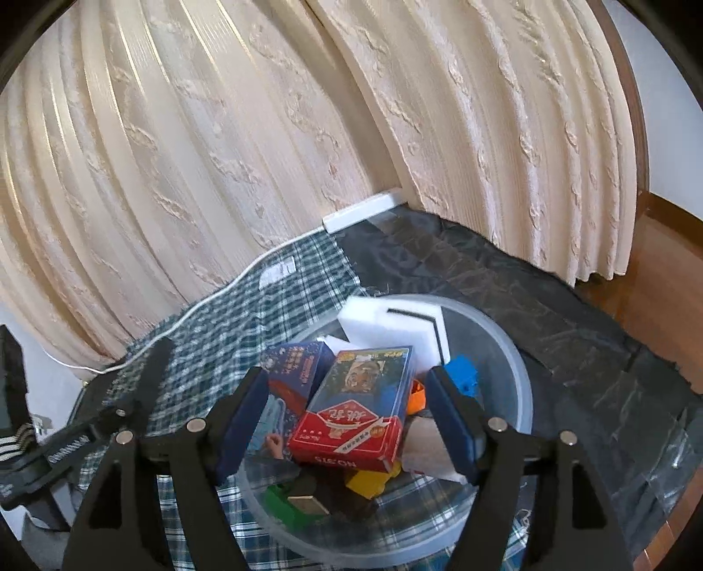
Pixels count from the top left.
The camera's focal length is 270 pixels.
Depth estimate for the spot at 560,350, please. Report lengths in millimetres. 164 mm.
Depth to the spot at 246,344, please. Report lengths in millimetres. 347 mm.
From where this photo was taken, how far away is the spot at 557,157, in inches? 20.2 in.
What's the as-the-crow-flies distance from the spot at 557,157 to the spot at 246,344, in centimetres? 89.4 cm.
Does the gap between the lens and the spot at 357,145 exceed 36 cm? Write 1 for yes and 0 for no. 1
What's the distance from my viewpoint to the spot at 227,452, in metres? 0.068 m.
